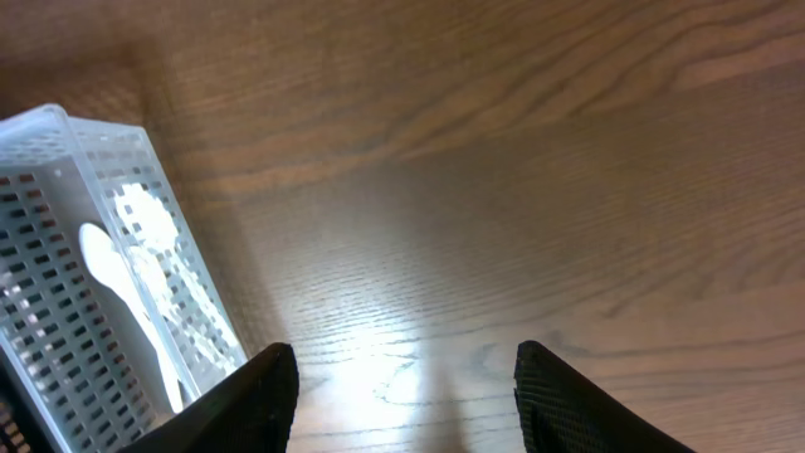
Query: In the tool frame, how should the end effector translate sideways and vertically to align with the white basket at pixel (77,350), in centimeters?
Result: 27.0 cm to the left, 16.5 cm down
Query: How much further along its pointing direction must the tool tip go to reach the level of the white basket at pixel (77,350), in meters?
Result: 0.190 m
